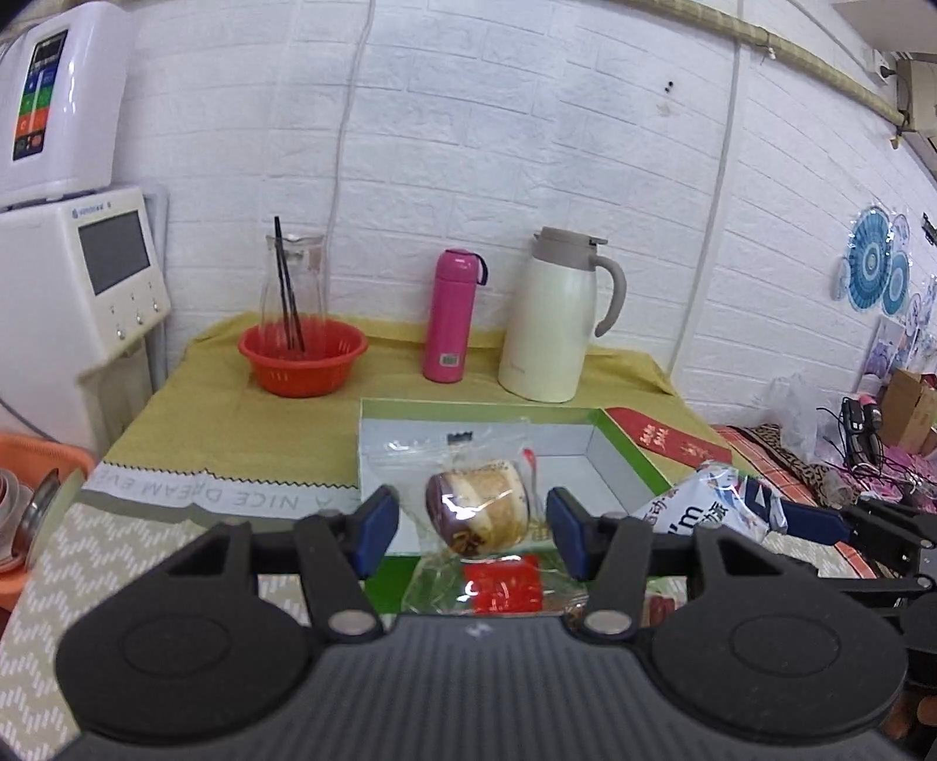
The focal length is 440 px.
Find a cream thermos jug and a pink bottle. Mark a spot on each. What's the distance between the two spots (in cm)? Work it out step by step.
Cream thermos jug: at (551, 323), depth: about 63.1 cm
Pink bottle: at (457, 268), depth: about 61.1 cm
Offset in the image plane: about 15.8 cm
Depth offset = 63.1 - 61.1 = 2.0 cm
Total distance = sqrt(offset in the image plane^2 + depth offset^2) = sqrt(15.8^2 + 2.0^2) = 15.9 cm
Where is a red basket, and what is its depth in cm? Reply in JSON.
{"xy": [297, 379], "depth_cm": 52.3}
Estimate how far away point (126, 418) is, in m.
0.548
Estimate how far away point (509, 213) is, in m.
0.659
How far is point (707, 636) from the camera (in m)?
0.050
